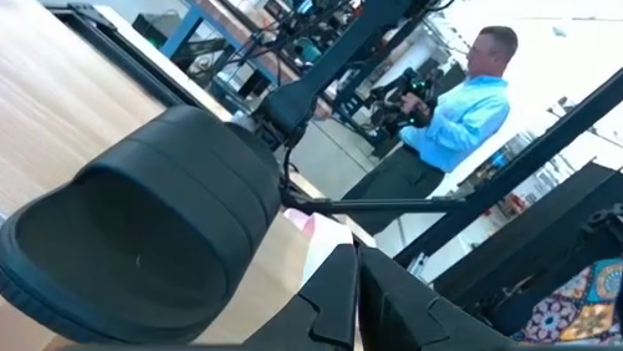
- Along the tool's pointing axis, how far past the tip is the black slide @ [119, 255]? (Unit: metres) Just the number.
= 0.059
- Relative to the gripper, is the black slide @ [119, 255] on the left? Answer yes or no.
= yes
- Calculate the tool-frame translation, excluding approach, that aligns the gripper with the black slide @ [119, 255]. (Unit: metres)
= left by 0.100; down by 0.029
